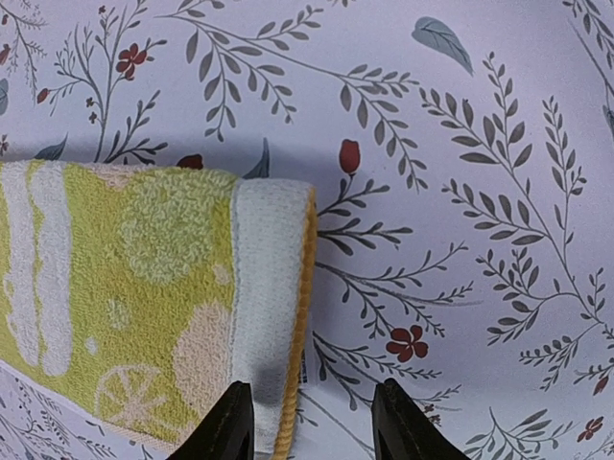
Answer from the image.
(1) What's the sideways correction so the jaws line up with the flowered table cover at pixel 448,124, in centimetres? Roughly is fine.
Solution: 4 centimetres right
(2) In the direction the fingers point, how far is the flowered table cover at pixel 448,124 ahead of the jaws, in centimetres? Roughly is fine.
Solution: ~3 centimetres
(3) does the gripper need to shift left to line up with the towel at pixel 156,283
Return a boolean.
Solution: true
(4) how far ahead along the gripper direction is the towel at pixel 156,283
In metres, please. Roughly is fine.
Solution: ~0.02 metres
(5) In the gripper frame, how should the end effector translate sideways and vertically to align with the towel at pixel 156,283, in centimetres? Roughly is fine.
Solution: 5 centimetres left and 3 centimetres up
